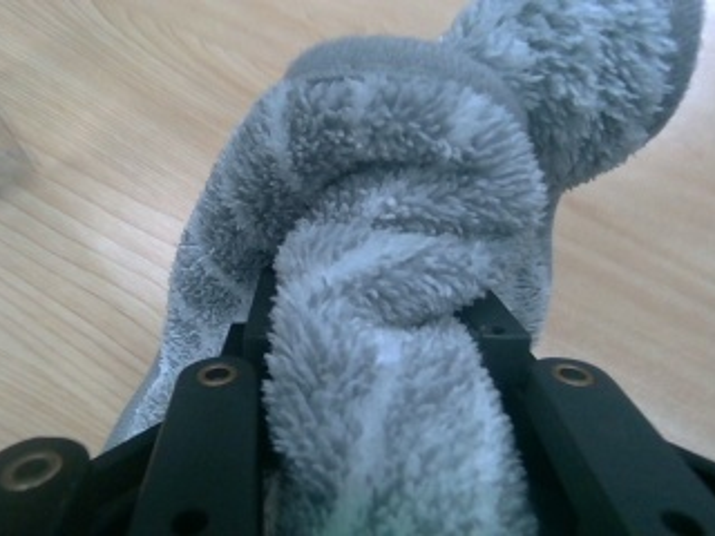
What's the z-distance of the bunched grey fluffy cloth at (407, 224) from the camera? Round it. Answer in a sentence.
The camera is 8 centimetres from the bunched grey fluffy cloth at (407, 224).
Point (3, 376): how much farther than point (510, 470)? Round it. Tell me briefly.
About 11 centimetres further away.
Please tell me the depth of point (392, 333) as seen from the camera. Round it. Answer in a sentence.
It's about 7 centimetres away.
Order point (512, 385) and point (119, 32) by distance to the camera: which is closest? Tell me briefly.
Looks like point (512, 385).
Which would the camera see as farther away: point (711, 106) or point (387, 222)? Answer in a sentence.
Point (711, 106) is further away.
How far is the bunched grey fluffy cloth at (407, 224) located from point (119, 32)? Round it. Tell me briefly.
roughly 27 centimetres
